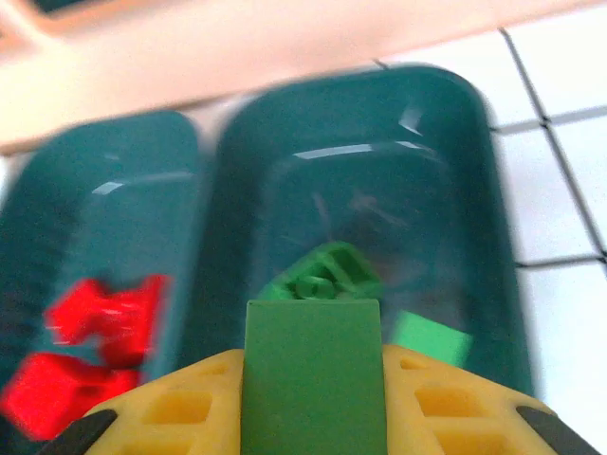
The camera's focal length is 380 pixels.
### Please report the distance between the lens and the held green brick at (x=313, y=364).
approx. 7.5 cm

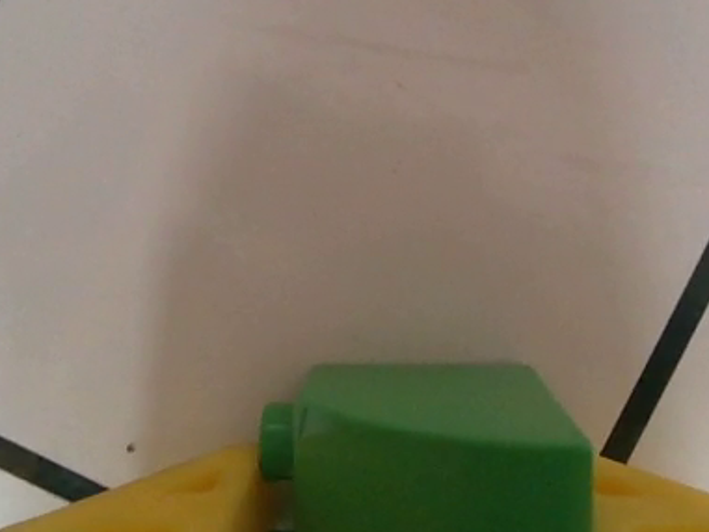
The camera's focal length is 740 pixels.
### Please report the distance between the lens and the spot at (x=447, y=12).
approx. 9.2 cm

